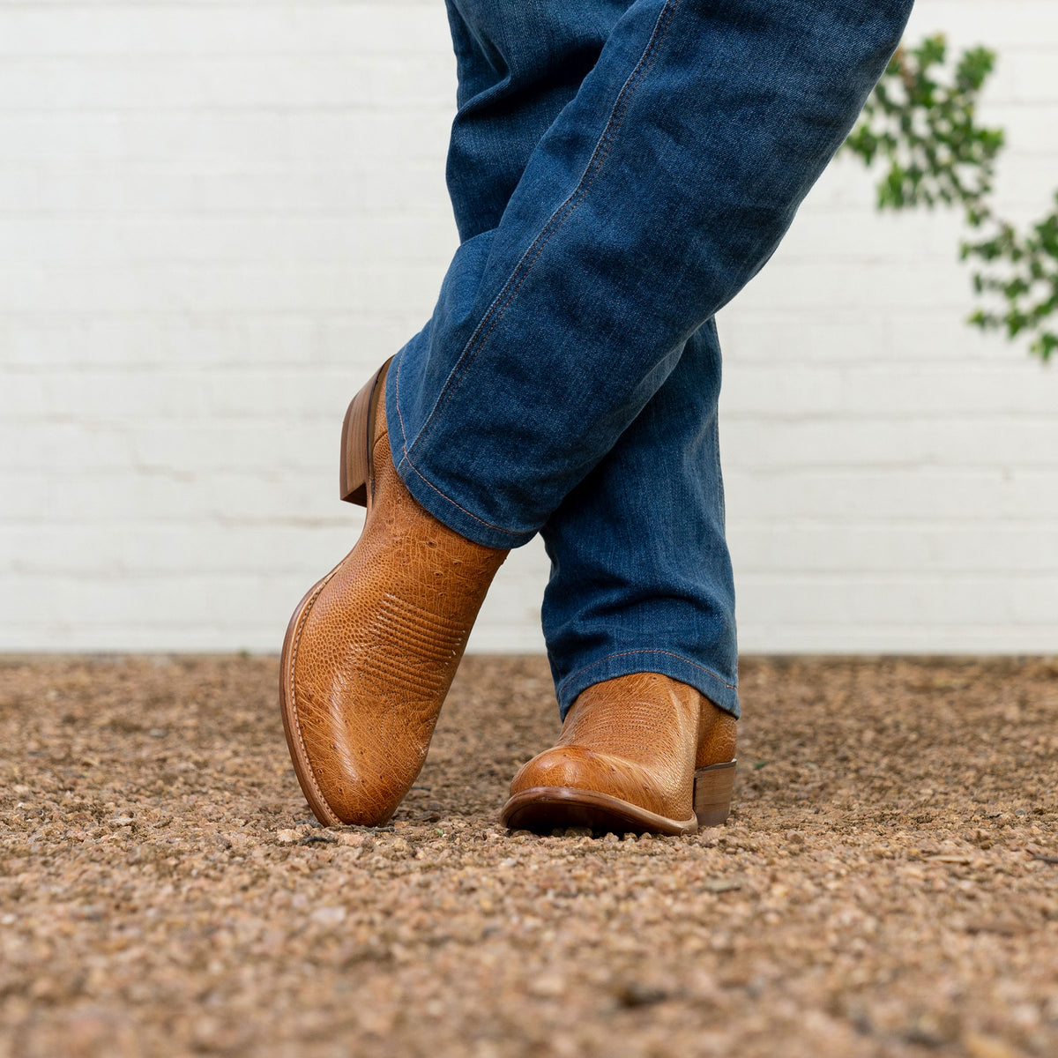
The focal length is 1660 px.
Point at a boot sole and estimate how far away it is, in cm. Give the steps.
Pixel: (620, 809)
Endpoints: (502, 815), (730, 800)
Span in pixels = sqrt((730 - 502)^2 + (815 - 800)^2) = 228 px
True span: about 13.3 cm
Distance = focal length * true span / span in pixels = 1660 * 13.3 / 228 = 96.8 cm
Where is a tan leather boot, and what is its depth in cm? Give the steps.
Pixel: (376, 637)
Endpoints: (350, 821), (385, 367)
Span in pixels = sqrt((385 - 350)^2 + (821 - 367)^2) = 455 px
True span: about 27.9 cm
Distance = focal length * true span / span in pixels = 1660 * 27.9 / 455 = 101.8 cm
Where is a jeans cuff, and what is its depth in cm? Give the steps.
Pixel: (435, 494)
Endpoints: (386, 392), (502, 549)
Span in pixels = sqrt((502 - 386)^2 + (549 - 392)^2) = 195 px
True span: about 11.8 cm
Distance = focal length * true span / span in pixels = 1660 * 11.8 / 195 = 100.5 cm
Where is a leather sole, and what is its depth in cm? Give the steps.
Pixel: (292, 639)
Endpoints: (314, 814), (387, 360)
Span in pixels = sqrt((387 - 314)^2 + (814 - 360)^2) = 460 px
True span: about 29.3 cm
Distance = focal length * true span / span in pixels = 1660 * 29.3 / 460 = 105.7 cm
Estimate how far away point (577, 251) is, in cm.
95.9
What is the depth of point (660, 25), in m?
0.947
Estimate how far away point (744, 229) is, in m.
0.970
